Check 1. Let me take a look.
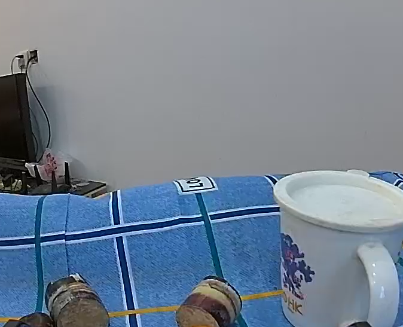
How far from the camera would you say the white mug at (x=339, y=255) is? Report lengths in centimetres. 20.0cm
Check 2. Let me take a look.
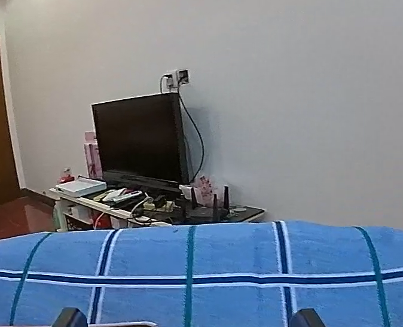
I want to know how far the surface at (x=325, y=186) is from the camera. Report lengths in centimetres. 134.9cm
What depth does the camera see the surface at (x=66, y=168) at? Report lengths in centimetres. 301.8cm
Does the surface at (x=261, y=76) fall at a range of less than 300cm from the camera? yep
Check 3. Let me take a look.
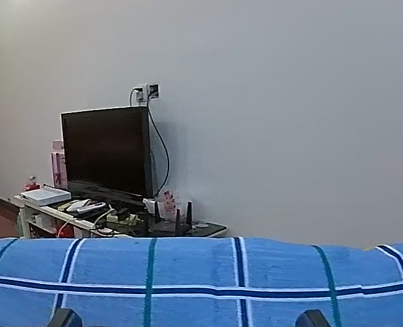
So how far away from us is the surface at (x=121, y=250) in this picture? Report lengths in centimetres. 32.3cm
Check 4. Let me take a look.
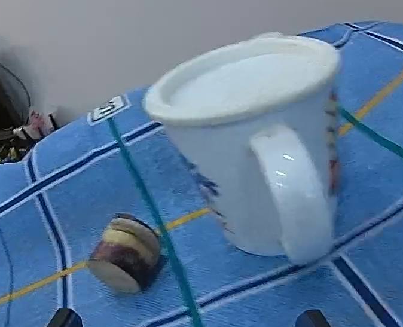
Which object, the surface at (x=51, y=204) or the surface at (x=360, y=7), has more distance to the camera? the surface at (x=360, y=7)
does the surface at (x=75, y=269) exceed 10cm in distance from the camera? yep
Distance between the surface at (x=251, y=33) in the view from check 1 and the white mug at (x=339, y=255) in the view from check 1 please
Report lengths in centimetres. 106.5cm
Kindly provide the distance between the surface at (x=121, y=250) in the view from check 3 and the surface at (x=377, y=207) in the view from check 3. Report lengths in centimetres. 107.8cm
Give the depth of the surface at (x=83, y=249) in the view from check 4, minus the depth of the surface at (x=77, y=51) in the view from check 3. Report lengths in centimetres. -199.6cm
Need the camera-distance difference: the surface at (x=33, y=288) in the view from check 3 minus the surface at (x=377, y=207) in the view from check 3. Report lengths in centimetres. -87.0cm
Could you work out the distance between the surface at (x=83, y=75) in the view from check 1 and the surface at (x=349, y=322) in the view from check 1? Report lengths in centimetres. 152.9cm
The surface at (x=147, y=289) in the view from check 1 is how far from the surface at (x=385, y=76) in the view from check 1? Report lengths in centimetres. 98.0cm
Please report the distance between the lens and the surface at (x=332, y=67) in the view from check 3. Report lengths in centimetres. 122.0cm
